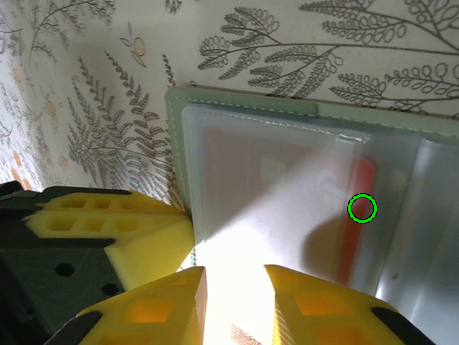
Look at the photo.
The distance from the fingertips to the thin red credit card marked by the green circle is 4.7 cm.
